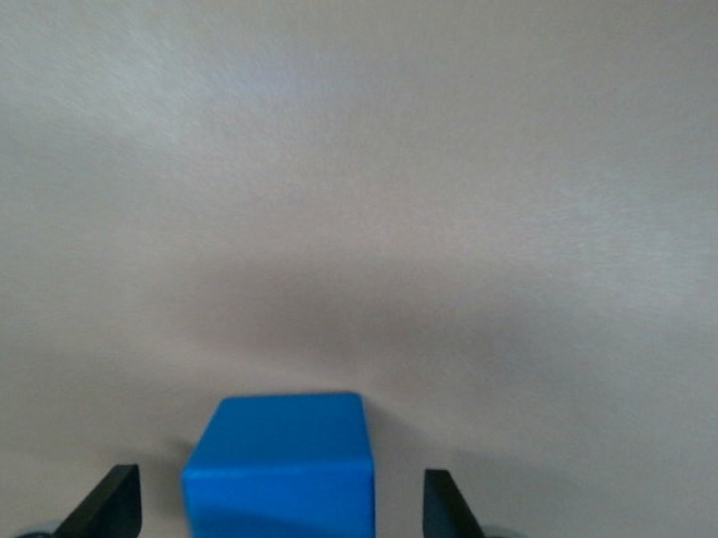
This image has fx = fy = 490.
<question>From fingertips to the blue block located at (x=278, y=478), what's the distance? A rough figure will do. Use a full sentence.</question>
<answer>The blue block located at (x=278, y=478) is located 4cm from the end effector's fingertips.</answer>
